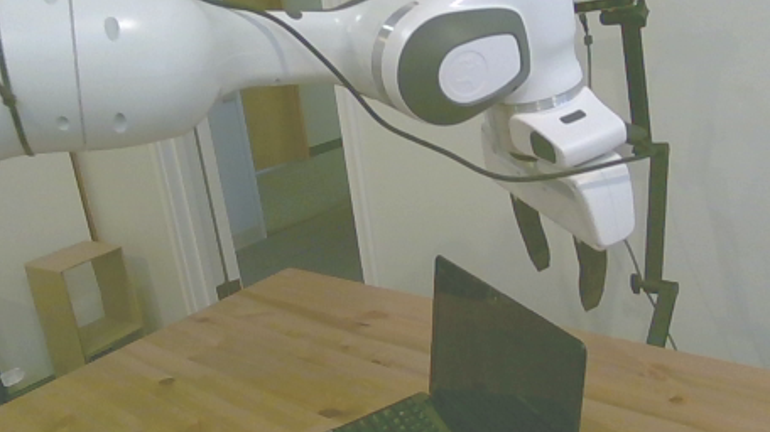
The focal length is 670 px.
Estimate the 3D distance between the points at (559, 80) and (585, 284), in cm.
19.5
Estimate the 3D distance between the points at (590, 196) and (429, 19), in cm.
18.6
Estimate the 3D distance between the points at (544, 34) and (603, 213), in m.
0.148
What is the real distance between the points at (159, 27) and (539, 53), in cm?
28.4
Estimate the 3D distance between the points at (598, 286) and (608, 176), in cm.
14.0
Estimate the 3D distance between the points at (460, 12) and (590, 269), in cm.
26.6
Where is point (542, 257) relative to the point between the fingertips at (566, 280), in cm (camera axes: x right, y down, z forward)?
-1.7, -2.1, 3.0
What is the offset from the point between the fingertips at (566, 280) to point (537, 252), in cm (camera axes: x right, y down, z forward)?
-2.3, -2.7, 2.5
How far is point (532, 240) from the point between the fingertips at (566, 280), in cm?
5.3
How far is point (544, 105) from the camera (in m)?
0.543
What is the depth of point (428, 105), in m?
0.491
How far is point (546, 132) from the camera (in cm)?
53.0
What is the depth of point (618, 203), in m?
0.531
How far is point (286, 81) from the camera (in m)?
0.560
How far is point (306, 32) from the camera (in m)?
0.552
